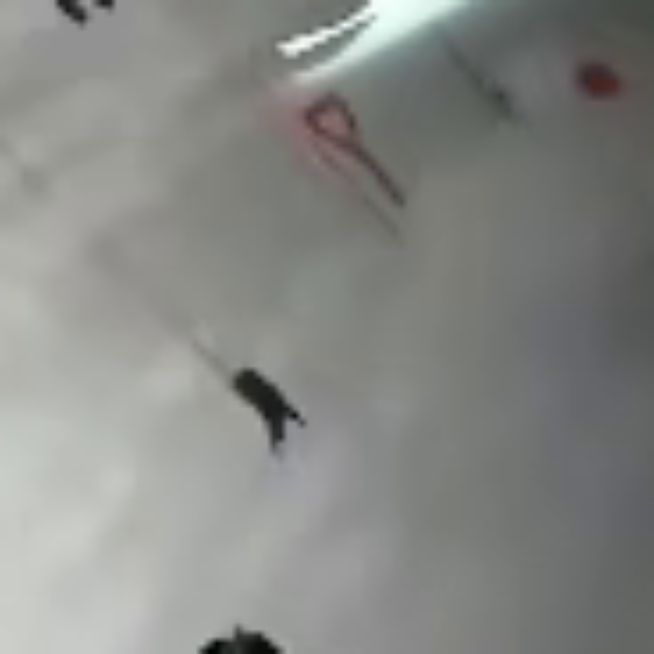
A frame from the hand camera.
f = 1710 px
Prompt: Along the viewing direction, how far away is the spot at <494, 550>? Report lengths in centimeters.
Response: 67.4 centimeters

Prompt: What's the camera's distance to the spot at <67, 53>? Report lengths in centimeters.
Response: 66.4 centimeters

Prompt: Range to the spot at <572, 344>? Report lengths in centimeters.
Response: 73.6 centimeters

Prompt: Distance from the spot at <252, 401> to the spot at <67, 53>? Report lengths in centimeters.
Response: 15.4 centimeters

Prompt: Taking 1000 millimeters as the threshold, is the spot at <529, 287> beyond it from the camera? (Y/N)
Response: N

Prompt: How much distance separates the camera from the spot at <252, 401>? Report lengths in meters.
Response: 0.645 meters

